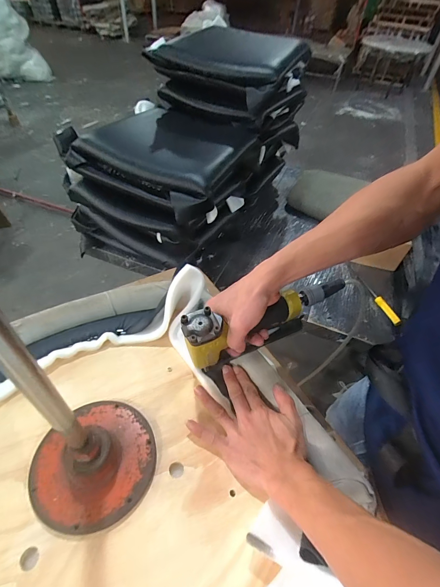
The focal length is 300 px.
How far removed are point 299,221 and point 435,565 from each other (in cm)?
129.8

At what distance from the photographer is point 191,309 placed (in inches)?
19.67

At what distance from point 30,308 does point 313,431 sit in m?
1.93

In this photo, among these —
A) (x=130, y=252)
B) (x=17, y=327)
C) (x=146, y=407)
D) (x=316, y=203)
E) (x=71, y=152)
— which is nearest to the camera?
(x=146, y=407)

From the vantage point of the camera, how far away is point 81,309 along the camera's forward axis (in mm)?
532

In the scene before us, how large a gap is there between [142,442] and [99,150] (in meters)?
0.89

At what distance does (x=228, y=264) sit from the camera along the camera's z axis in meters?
1.17

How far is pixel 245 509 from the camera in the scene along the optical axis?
14.10 inches

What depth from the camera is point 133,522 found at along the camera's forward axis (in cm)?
34.3

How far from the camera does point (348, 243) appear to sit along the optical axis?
36.4 cm

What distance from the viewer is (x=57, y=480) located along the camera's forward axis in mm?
358

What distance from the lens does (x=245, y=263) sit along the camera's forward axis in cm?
118.8

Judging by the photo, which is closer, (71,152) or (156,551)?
(156,551)

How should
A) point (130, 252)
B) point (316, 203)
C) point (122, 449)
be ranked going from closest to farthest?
point (122, 449), point (130, 252), point (316, 203)

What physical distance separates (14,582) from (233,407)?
11.50 inches

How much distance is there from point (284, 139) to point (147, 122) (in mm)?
571

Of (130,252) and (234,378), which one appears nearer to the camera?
(234,378)

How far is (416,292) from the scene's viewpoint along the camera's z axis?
910mm

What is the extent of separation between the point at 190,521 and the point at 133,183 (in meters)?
0.83

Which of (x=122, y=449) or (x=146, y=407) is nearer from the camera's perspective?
(x=122, y=449)

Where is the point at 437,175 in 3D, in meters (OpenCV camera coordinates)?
(0.235, -0.128, 0.327)

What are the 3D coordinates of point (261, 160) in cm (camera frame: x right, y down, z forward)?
(15.4, -49.0, 111.5)

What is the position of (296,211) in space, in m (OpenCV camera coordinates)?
(0.371, -0.396, 1.463)
